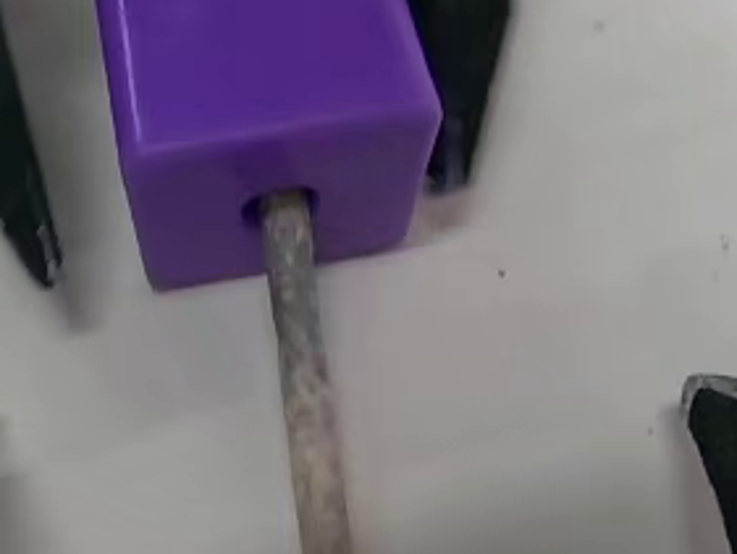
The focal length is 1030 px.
**Question:** What is the range offset of the spot at (657, 300) behind the spot at (124, 153)?
**Answer:** 2.6 cm

**Question:** So how far away from us is the spot at (19, 308) in this picture?
**Answer:** 11.0 cm

**Question:** What's the spatial distance between the spot at (402, 27) and the spot at (641, 397)?
**Answer:** 4.6 cm

**Question:** Find the depth of the spot at (402, 27).
**Answer:** 9.9 cm

